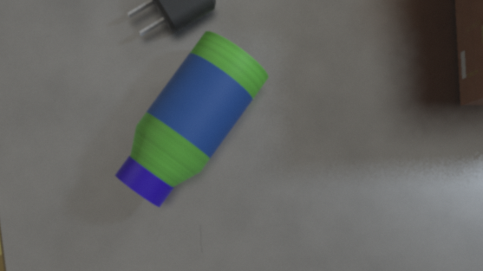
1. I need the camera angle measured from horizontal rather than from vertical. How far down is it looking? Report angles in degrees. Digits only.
84
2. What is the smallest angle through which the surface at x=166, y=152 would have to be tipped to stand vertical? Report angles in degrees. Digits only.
65
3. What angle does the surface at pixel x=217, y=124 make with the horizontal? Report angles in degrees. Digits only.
43
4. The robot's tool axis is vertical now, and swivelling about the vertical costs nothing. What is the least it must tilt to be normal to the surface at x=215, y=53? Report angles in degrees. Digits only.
22
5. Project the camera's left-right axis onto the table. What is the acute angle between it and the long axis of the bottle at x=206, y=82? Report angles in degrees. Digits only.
54
